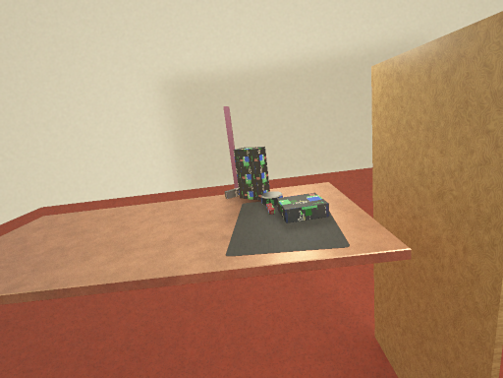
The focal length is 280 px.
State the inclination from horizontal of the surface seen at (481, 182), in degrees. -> 90 degrees
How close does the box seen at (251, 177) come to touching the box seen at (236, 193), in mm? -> 22 mm
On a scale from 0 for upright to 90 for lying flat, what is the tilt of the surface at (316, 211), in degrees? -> 1 degree
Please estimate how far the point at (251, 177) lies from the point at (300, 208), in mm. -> 337 mm
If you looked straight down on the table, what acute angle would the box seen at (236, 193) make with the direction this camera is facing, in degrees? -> 61 degrees
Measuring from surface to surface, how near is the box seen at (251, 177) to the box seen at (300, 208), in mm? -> 155 mm
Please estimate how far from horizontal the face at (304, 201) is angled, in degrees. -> 1 degree
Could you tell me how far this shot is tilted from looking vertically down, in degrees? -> 76 degrees
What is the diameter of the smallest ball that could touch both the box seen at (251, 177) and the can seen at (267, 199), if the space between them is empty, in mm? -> 19 mm
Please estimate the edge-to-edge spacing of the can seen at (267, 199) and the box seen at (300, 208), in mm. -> 58 mm
